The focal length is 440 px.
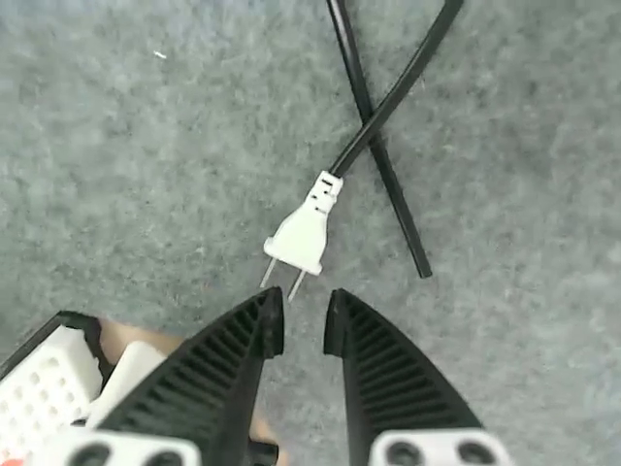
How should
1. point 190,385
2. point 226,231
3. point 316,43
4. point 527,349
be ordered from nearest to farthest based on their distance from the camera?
point 190,385
point 316,43
point 226,231
point 527,349

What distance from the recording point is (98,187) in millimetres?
168

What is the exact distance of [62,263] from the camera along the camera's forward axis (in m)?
0.18

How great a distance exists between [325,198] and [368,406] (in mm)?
95

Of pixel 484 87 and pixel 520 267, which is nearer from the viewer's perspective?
pixel 484 87

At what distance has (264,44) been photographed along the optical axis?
15.5 centimetres

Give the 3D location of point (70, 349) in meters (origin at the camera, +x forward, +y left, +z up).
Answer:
(0.175, 0.099, -0.046)

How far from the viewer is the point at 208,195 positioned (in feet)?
0.56

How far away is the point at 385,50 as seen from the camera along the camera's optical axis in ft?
0.52

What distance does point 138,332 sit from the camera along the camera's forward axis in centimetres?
18.9

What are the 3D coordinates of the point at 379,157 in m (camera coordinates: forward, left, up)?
(0.169, -0.023, 0.029)

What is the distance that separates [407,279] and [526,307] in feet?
0.19

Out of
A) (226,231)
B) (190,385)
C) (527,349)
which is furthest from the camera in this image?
(527,349)

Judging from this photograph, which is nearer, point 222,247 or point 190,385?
point 190,385

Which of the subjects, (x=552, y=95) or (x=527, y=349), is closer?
(x=552, y=95)

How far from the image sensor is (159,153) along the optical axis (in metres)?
0.17

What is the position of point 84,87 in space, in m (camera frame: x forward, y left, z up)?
(0.156, 0.083, 0.052)

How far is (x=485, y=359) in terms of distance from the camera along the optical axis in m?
0.21

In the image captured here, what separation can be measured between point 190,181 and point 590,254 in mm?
174

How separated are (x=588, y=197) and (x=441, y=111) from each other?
0.247 feet

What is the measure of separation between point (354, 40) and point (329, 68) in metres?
0.01

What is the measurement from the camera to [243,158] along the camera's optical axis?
16.8cm

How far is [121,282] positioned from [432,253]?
5.15 inches
